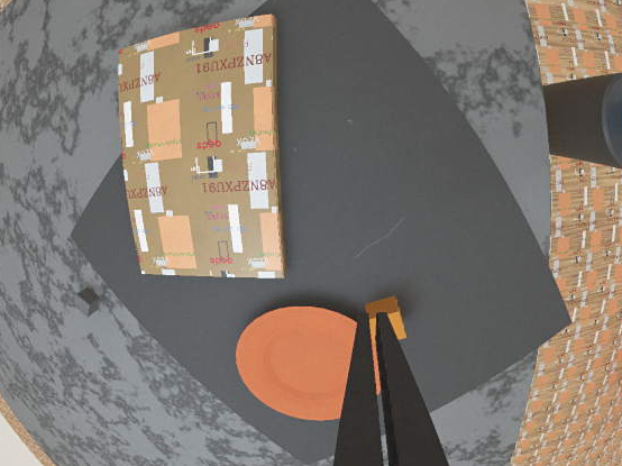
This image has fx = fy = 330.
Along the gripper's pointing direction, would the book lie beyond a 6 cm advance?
Yes

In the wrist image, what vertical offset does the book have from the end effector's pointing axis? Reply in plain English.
Jog 7.1 cm up.

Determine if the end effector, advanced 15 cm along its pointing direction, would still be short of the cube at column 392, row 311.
No

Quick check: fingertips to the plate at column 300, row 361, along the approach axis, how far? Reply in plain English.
Looks like 12.6 cm.

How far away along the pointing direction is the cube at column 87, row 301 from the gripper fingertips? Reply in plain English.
12.0 cm in the pointing direction.

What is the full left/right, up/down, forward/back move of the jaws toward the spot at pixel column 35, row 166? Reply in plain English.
Roughly 36.1 cm to the left, 8.2 cm up and 13.9 cm forward.

